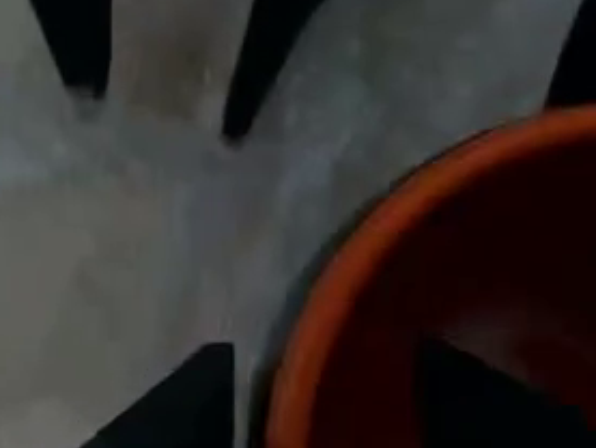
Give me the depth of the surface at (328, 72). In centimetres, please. 19.7 centimetres
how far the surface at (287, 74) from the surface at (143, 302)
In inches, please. 2.9 inches
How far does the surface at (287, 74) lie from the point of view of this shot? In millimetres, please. 198 millimetres
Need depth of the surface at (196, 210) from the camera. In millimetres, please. 190 millimetres
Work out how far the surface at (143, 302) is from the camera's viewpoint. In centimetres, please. 18.5 centimetres
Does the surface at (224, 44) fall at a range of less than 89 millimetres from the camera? No
